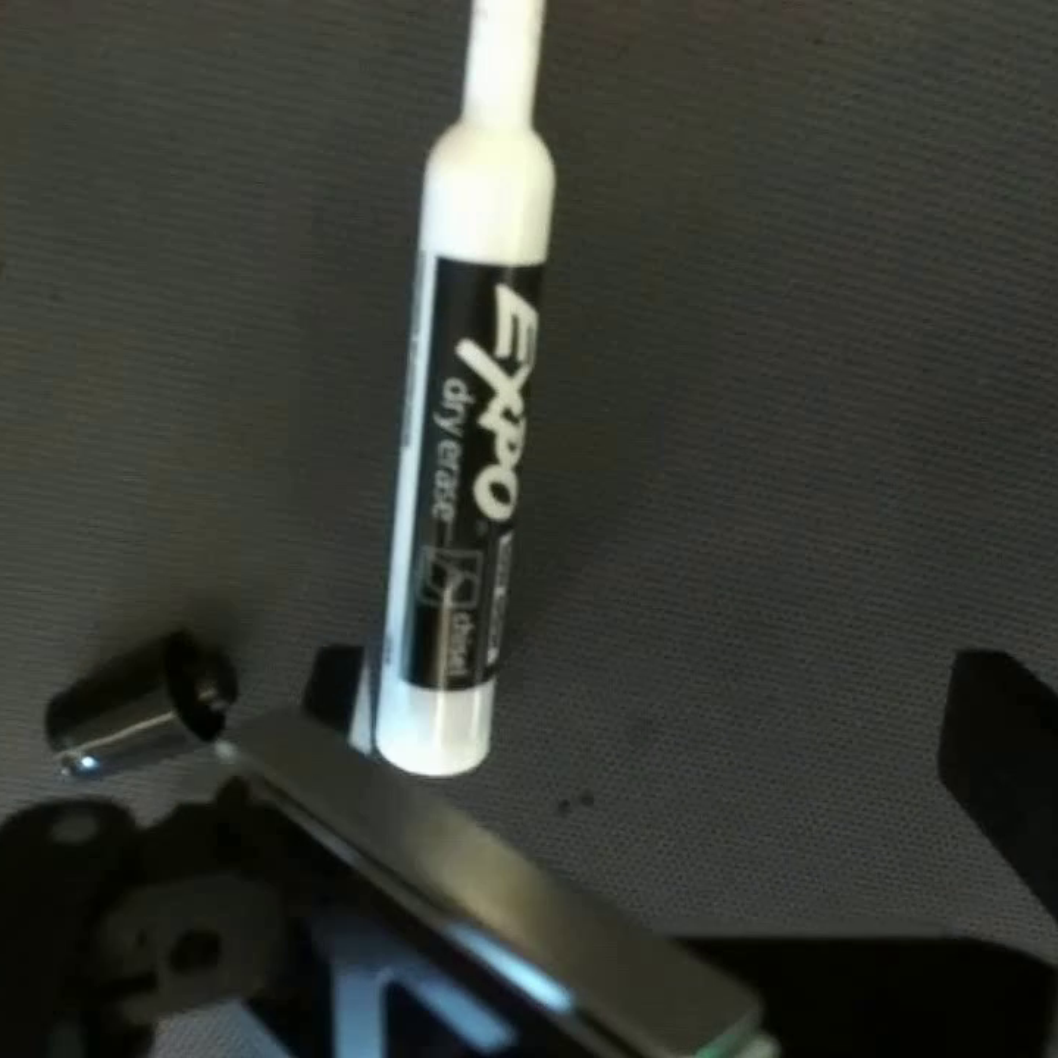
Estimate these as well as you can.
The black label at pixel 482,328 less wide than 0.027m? Yes
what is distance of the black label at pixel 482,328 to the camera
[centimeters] About 14cm from the camera.
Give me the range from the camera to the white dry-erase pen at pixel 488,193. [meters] Roughly 0.14m from the viewpoint.
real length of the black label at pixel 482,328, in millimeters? I'd say 63mm.
